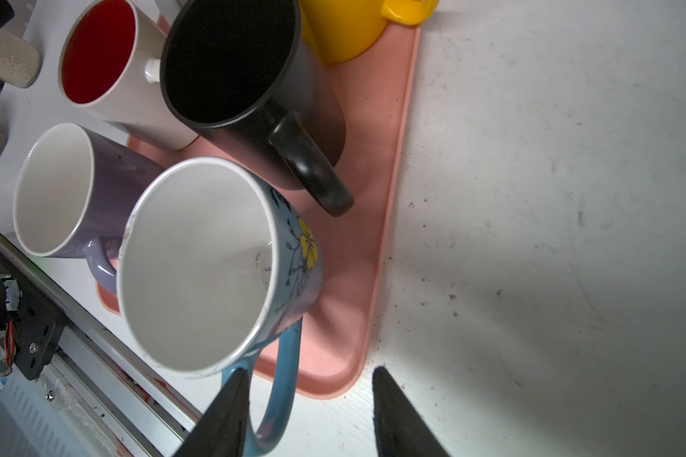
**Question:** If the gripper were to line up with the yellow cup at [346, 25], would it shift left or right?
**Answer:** right

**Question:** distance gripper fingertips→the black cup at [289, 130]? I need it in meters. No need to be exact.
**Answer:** 0.10m

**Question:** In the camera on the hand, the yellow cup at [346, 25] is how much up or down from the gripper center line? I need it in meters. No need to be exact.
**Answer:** up: 0.12m

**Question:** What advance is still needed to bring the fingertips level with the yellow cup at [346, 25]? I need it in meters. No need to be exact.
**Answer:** 0.15m

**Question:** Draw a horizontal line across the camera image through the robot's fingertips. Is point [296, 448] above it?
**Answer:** no

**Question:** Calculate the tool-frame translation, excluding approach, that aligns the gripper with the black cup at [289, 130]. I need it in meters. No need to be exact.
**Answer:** left: 0.01m, up: 0.07m

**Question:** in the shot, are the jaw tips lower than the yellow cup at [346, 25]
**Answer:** yes

